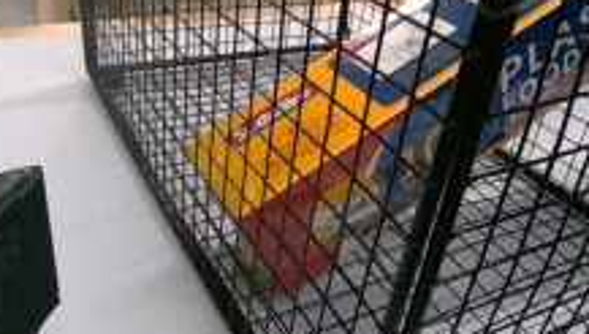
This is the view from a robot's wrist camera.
Which is nearer to the camera, would you say: the spot at pixel (69,278) or the spot at pixel (139,186)?
[a] the spot at pixel (139,186) [b] the spot at pixel (69,278)
Answer:
b
What is the depth value of the spot at pixel (145,237)?
[a] 147.1 cm [b] 48.5 cm [c] 84.5 cm [d] 27.8 cm
Answer:
d
Distance of the spot at pixel (498,44) from the lens?
[a] 2.5 cm [b] 4.9 cm [c] 9.7 cm [d] 19.1 cm
Answer:
c
Say which is nearer to the lens: the spot at pixel (71,175) or the spot at pixel (101,332).
[a] the spot at pixel (101,332) [b] the spot at pixel (71,175)
Answer:
a
